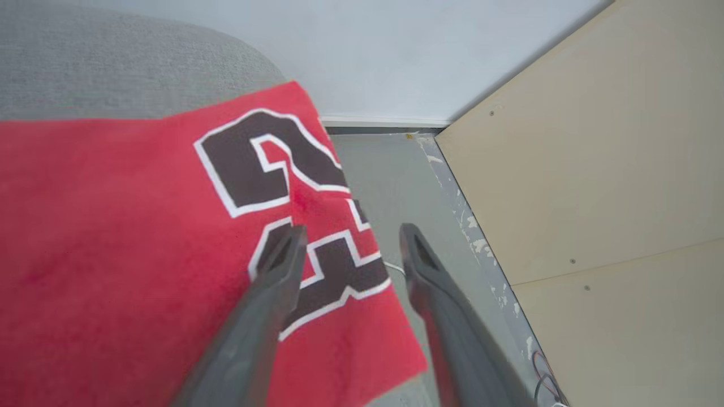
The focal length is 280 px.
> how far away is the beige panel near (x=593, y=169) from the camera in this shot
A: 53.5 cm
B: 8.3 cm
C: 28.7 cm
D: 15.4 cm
A: 53.5 cm
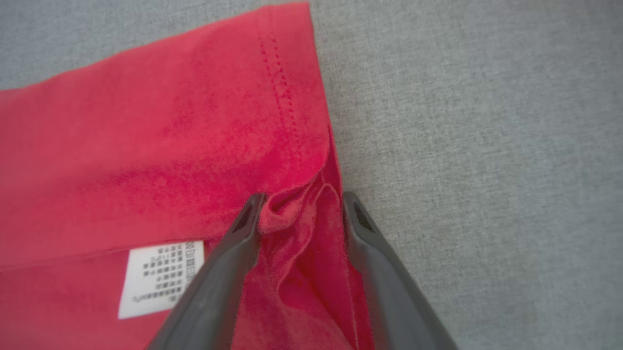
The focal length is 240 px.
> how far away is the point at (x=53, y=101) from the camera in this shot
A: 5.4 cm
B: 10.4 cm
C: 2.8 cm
B: 10.4 cm
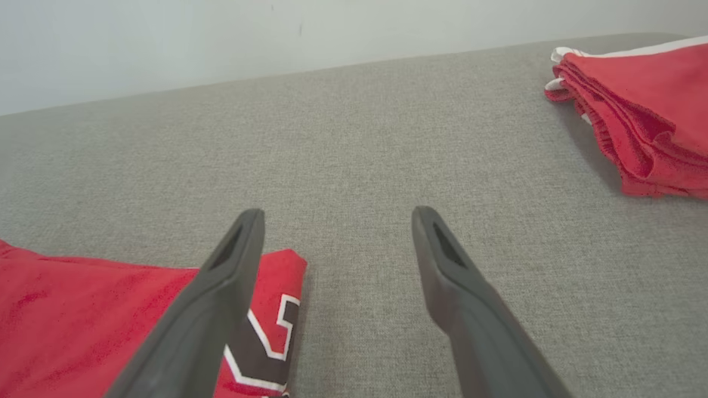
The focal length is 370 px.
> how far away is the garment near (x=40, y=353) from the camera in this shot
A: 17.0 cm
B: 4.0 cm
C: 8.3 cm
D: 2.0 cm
A: 17.0 cm
